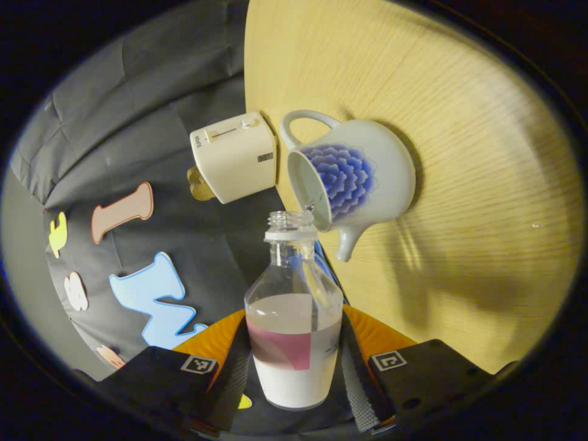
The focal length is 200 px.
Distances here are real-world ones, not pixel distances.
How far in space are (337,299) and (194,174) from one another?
415mm

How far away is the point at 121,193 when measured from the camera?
1.614 feet

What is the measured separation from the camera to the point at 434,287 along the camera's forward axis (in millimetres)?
126

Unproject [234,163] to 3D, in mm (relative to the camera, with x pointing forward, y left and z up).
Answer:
(350, 113, 126)

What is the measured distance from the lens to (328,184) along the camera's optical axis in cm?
9.2

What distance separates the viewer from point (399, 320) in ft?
0.65

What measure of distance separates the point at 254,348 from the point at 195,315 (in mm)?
494

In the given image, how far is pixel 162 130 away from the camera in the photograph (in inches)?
15.01

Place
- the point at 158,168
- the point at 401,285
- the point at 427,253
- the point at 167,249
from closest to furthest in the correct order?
the point at 427,253 → the point at 401,285 → the point at 158,168 → the point at 167,249

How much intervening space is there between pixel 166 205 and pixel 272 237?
55.4 cm

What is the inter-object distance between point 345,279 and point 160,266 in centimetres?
50.8

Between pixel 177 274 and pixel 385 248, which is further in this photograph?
pixel 177 274

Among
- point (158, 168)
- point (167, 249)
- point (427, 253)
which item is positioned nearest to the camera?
point (427, 253)

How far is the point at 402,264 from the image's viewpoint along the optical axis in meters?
0.17

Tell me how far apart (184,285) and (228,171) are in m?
0.39

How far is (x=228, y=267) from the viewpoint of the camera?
19.78 inches

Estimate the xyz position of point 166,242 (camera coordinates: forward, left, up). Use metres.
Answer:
(0.483, 0.374, -0.071)

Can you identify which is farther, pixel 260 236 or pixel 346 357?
pixel 260 236

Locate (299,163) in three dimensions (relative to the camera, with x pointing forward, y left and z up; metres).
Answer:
(0.124, -0.004, 0.043)

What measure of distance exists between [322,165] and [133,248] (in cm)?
65.3

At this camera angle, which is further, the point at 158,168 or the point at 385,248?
the point at 158,168

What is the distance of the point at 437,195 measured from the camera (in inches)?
3.89

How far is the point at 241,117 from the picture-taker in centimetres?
32.7
